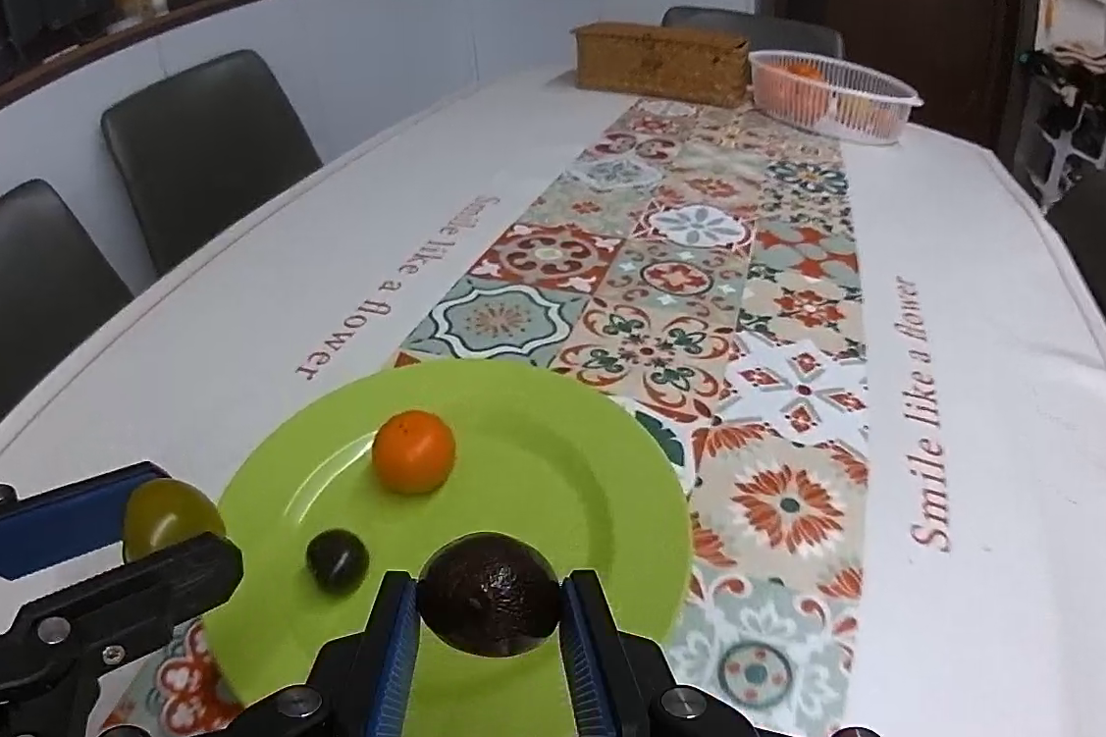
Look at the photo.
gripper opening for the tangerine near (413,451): 1.6 inches
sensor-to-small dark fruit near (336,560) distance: 9.5 inches
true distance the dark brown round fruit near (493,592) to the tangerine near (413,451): 6.4 inches
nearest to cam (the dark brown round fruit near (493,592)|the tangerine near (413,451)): the dark brown round fruit
